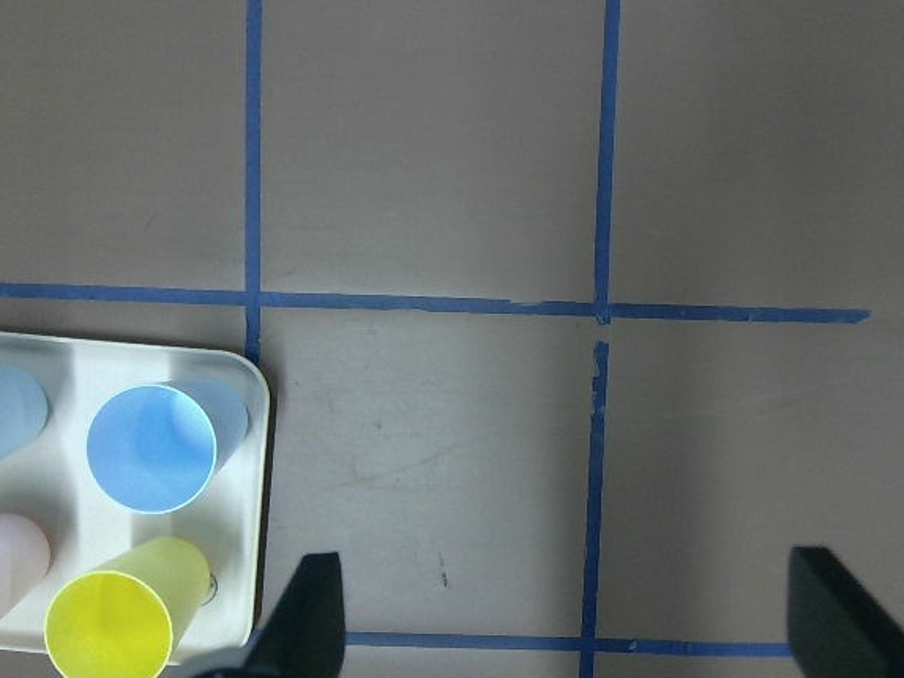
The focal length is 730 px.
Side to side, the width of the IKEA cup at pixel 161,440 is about 77mm.
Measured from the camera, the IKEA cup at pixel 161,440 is 453mm away.
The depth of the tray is 506mm.
